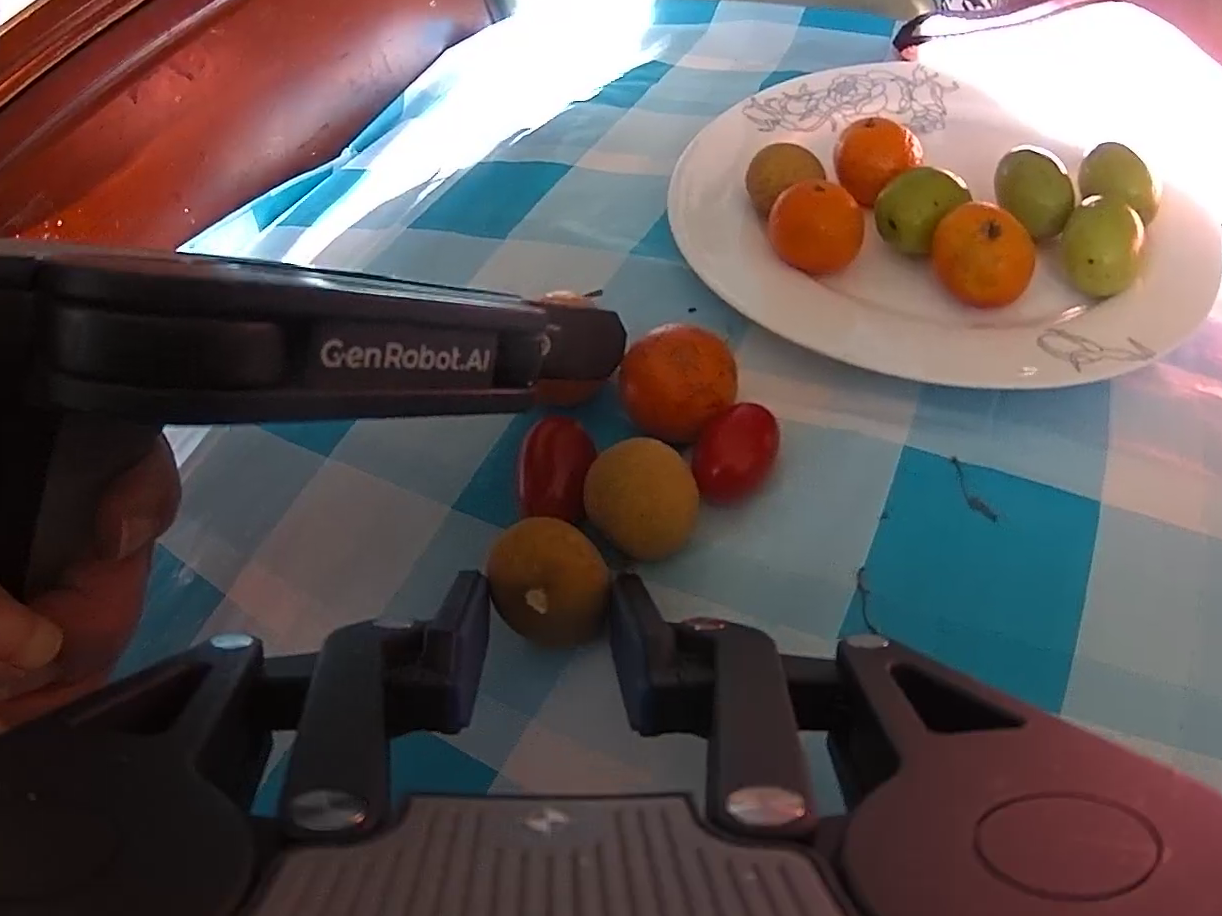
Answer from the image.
1. Tell me how far into the scene the small red tomato seen at (735, 453) sits, measured from the camera. Report lengths in cm. Answer in a sentence.
The distance between the lens and the small red tomato seen at (735, 453) is 17.5cm.
2. Work out whether the white plate or the dark wooden headboard is the more distant one. Answer in a sentence.
Of the white plate and the dark wooden headboard, the one sitting further away is the dark wooden headboard.
3. Work out how far the small red tomato seen at (735, 453) is from the blue cloth seen at (1135, 553). Report lengths in cm. Answer in a sentence.
The Euclidean distance from the small red tomato seen at (735, 453) to the blue cloth seen at (1135, 553) measures 10.7cm.
